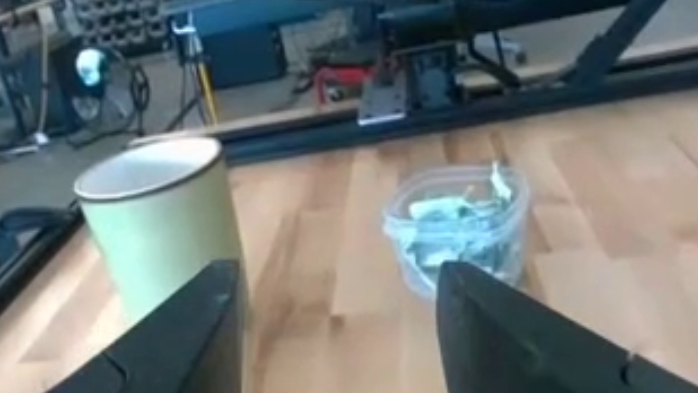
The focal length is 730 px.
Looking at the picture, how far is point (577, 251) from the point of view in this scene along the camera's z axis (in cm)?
38.9

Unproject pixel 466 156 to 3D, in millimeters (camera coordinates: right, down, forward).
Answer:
(78, -27, 507)

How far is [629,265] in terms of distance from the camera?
0.372 m

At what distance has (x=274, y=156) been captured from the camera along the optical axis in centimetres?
57.0

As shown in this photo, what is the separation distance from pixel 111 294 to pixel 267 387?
146 millimetres

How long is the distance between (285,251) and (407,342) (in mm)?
119

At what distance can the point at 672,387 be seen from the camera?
2.82 inches

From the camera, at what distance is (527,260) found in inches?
15.39

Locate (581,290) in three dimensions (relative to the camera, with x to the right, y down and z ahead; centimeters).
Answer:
(10.9, 4.4, 36.4)

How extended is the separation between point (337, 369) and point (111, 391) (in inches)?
11.36

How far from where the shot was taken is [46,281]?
468mm

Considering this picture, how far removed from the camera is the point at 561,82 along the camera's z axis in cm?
56.9

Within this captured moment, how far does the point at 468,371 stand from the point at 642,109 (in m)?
0.464

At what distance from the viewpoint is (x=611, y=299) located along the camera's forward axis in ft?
1.158

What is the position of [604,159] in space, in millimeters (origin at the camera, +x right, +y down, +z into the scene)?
(155, -23, 466)

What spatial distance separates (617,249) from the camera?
1.262 feet

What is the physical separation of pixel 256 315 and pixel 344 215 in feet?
0.333
